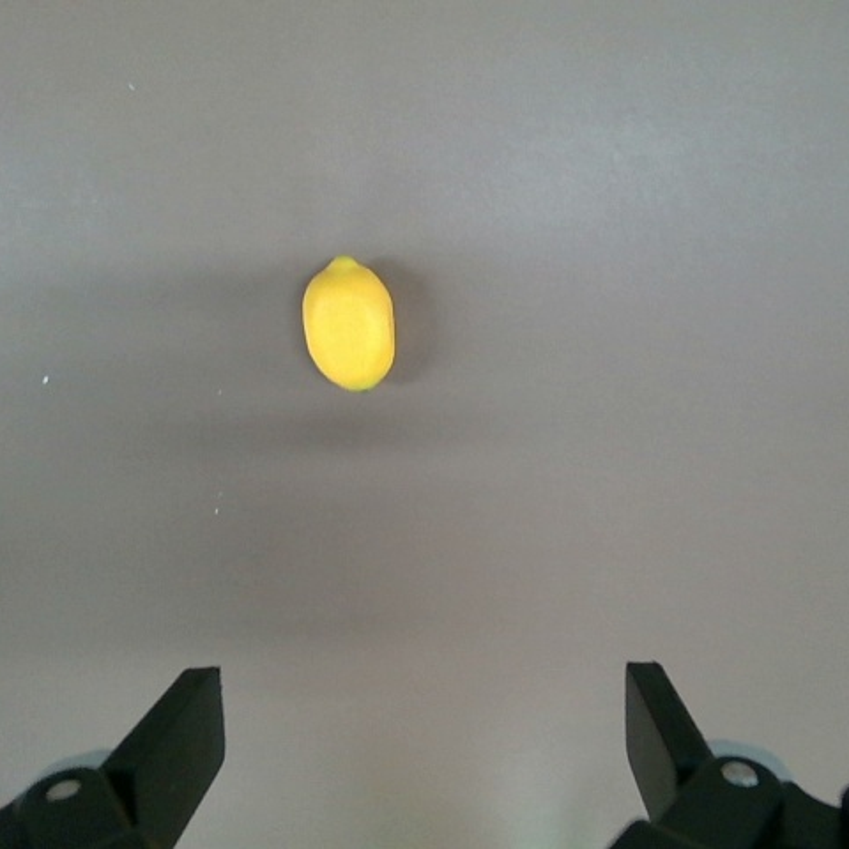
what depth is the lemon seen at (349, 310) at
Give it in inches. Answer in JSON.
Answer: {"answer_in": 17}
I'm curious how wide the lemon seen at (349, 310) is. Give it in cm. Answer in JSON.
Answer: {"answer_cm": 6}
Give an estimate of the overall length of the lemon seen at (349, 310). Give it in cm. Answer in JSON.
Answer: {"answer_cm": 9}
